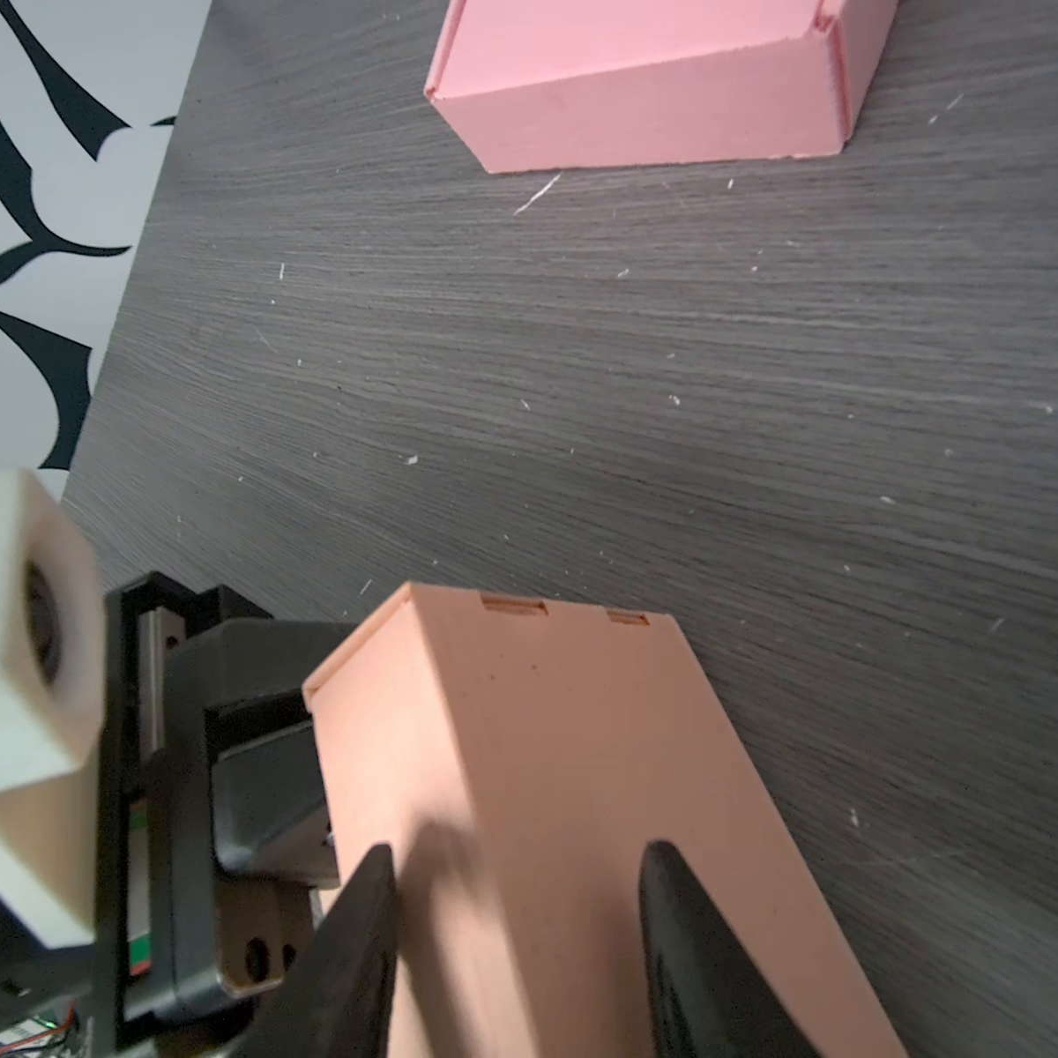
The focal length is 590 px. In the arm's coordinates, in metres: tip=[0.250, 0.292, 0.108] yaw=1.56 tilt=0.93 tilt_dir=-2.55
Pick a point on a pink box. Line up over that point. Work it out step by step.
Pink box: at (558, 82)
Going straight down, the gripper lands at: (516, 872)
Error right in the picture ≈ -0.018 m, ignoring height (the point only appears right of the landing spot because of the viewpoint)
Error up in the picture ≈ 0.210 m
Picture right, in the arm's axes = (cos(yaw), sin(yaw)) = (cos(1.56), sin(1.56)) = (0.011, 1.000)
Picture up, in the arm's axes = (-sin(yaw), cos(yaw)) = (-1.000, 0.011)
Move = error right × picture right + error up × picture up = -0.018 × (0.011, 1.000) + 0.210 × (-1.000, 0.011) = (-0.210, -0.016) m
New position = tip + move = (0.250, 0.292) + (-0.210, -0.016) = (0.040, 0.276) m
Distance to move = √((-0.210)² + (-0.016)²) = 0.211 m
Lined up already (within 0.02 m)? 0.211 ≥ 0.02, so no
